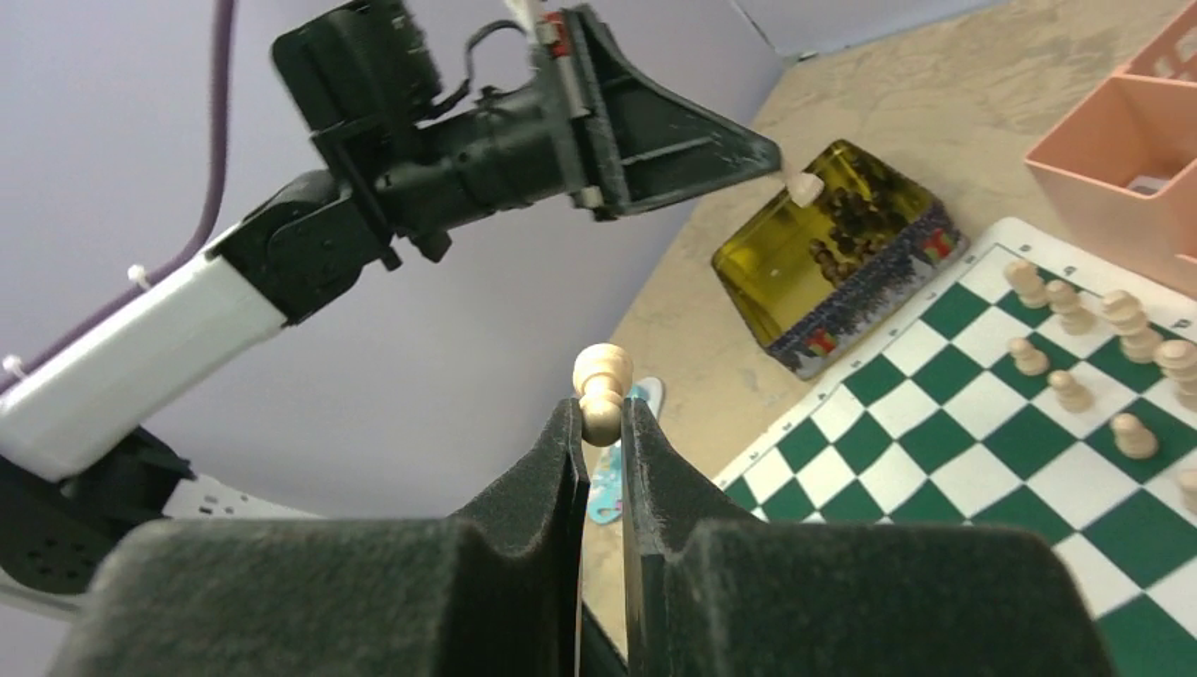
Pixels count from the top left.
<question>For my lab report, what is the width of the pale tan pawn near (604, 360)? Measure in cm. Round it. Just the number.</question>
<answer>1</answer>
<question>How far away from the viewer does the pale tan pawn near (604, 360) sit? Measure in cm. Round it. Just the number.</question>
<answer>15</answer>
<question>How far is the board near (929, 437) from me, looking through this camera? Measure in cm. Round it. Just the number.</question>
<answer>40</answer>
